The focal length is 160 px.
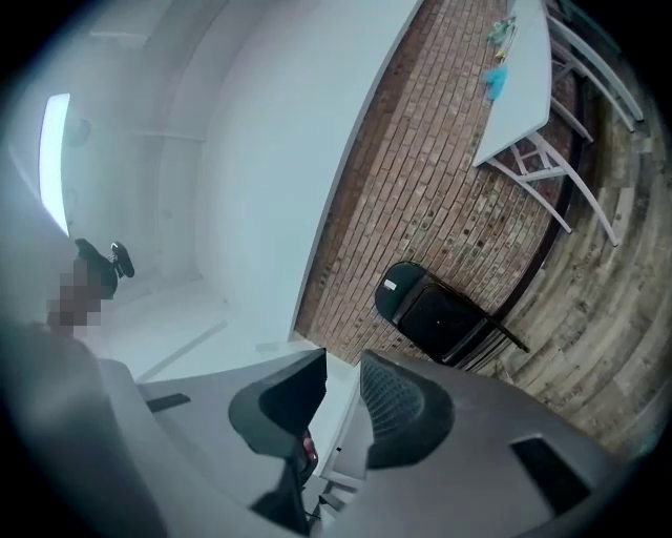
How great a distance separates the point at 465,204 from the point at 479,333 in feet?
2.394

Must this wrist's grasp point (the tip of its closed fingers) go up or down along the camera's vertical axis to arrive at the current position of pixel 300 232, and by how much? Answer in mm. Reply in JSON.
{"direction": "up", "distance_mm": 298}

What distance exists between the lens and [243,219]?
115.1 centimetres

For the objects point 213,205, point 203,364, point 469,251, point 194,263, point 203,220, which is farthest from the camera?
point 194,263

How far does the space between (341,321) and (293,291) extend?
46.3 centimetres

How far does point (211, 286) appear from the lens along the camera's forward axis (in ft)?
5.637

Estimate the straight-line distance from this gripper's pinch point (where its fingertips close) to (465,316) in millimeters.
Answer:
945

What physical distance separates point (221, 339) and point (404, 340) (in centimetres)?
168.0

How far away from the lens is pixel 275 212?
1.010 metres

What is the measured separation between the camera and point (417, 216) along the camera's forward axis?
0.825m

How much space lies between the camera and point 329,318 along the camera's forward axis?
51.98 inches

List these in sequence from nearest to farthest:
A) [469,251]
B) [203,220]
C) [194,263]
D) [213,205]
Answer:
1. [469,251]
2. [213,205]
3. [203,220]
4. [194,263]

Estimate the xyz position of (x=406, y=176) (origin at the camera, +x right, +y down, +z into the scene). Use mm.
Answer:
(379, -533, 772)

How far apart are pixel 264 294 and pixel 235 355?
64.6cm

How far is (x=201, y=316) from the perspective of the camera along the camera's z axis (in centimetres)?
136.1

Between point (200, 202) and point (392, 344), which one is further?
point (200, 202)

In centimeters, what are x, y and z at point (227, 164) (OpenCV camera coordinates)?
(-97.1, -92.0, 104.3)

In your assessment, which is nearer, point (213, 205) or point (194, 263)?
point (213, 205)

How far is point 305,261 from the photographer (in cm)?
104.3

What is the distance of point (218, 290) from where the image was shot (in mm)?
1702

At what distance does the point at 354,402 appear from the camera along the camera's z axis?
784 millimetres

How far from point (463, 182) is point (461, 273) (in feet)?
1.725

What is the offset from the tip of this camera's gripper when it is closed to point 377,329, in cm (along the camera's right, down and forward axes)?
(30.1, 40.3, 105.9)

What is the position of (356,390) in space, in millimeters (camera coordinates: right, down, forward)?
(107, 758, 858)

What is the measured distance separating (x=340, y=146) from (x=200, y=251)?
2.050m

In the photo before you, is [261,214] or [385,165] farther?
[261,214]

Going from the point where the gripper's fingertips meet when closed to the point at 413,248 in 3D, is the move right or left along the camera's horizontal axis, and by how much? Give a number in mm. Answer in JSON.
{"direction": "right", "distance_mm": 447}
